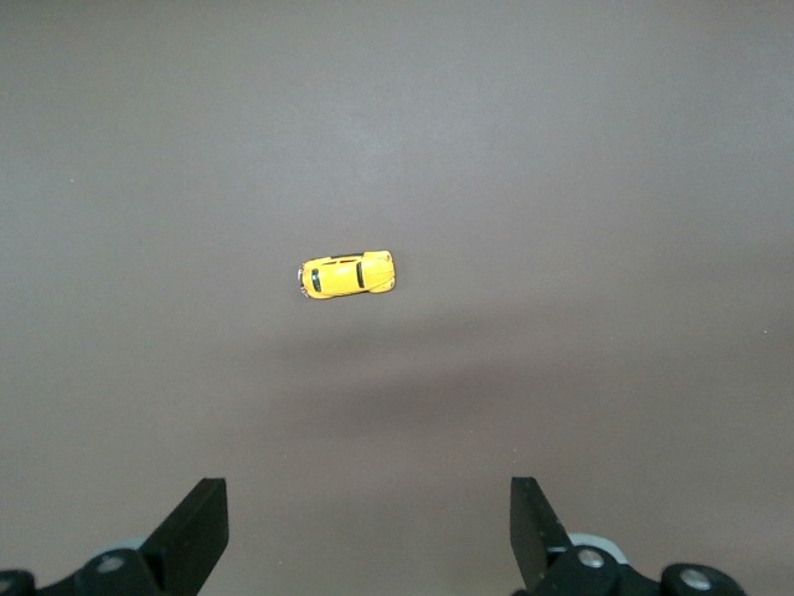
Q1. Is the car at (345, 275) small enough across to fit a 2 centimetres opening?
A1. no

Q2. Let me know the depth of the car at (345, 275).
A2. 53.6 centimetres

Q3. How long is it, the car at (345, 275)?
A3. 10.8 centimetres

